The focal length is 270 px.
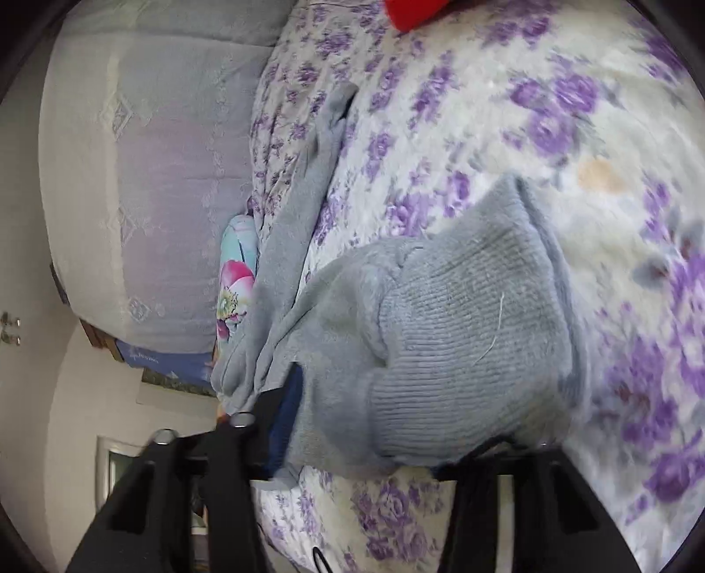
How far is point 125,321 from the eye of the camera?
3.371ft

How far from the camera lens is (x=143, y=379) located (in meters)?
1.587

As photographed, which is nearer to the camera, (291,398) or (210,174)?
(291,398)

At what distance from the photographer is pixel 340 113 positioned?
0.985 feet

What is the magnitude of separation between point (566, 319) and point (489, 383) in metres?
0.031

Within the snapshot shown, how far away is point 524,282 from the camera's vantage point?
0.228 feet

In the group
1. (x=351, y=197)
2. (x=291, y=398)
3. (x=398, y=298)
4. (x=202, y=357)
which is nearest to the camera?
(x=291, y=398)

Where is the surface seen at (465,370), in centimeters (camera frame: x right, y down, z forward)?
(3.6, 2.3, 8.1)

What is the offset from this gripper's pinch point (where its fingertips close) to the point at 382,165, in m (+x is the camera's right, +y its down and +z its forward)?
(0.019, -0.135, 0.050)

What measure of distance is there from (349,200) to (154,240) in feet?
3.268

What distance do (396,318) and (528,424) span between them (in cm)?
6.5

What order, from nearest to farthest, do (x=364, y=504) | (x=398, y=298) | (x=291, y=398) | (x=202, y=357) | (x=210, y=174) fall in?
(x=291, y=398) < (x=398, y=298) < (x=364, y=504) < (x=210, y=174) < (x=202, y=357)

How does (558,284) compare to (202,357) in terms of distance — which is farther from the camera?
(202,357)

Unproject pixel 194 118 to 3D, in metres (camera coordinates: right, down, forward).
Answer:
(-0.469, -0.535, 0.561)

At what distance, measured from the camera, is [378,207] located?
17.8 cm

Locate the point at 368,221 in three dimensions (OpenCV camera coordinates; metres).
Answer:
(0.010, -0.057, 0.191)

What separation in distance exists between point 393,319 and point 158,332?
1472mm

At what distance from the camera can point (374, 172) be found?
19.0 cm

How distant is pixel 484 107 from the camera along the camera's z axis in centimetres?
8.8

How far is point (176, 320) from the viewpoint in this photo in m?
1.134

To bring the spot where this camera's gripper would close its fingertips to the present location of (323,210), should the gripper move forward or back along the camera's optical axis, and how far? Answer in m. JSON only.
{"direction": "forward", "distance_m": 0.175}

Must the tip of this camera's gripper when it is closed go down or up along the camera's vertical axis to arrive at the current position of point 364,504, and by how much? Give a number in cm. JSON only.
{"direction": "down", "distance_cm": 8.7}

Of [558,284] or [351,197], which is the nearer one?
[558,284]

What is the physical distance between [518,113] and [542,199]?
4.0 cm

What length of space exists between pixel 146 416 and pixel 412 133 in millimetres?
2251

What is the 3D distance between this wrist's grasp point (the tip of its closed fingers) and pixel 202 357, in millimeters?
1698

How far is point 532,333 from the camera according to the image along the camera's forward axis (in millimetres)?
66
